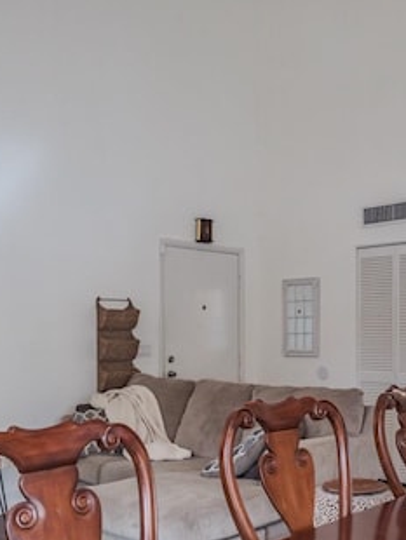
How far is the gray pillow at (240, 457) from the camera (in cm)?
352.0
